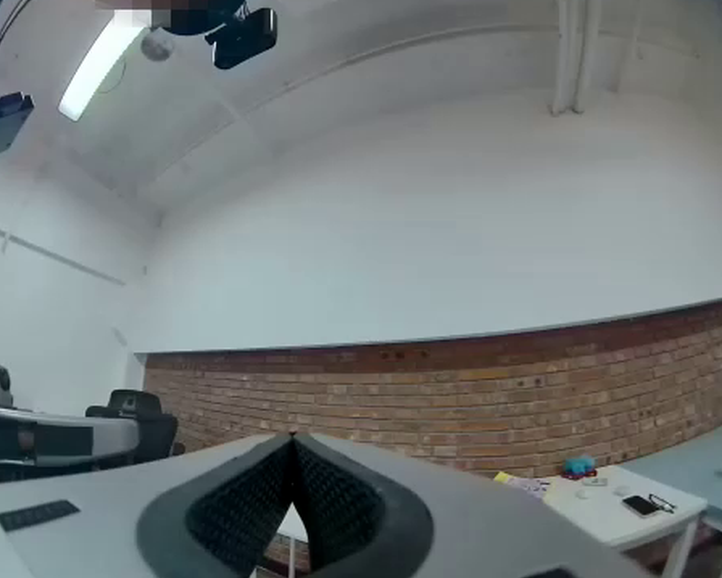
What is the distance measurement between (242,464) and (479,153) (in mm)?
1755

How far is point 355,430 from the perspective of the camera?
1.13 meters

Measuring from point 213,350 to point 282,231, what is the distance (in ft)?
3.10

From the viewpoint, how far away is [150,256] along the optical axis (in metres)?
2.11

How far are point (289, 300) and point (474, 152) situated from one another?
141.9cm

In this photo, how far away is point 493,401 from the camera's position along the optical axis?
1038 mm

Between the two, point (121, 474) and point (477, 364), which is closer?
point (121, 474)

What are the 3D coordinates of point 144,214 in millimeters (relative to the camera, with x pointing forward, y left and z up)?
(2094, 2445, 970)

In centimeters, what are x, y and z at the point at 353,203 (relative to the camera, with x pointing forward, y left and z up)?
(148.8, 3.2, 52.2)

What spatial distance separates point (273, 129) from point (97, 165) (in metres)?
1.96

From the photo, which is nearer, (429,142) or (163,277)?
(429,142)

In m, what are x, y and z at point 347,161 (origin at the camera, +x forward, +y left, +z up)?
(1.647, 0.064, 0.890)

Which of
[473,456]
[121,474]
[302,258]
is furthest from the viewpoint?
[302,258]

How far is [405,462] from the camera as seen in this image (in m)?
0.08

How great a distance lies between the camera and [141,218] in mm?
2046

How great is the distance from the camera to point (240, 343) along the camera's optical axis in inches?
52.57

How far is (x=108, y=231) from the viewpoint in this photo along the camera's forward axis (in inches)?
64.01

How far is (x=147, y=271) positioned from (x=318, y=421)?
2.46 metres

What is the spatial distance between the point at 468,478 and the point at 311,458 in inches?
2.35

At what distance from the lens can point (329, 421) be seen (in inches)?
46.28

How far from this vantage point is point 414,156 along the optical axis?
1502 millimetres

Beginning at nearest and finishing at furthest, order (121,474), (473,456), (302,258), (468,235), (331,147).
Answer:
(121,474) → (473,456) → (468,235) → (302,258) → (331,147)

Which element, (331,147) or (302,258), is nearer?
(302,258)
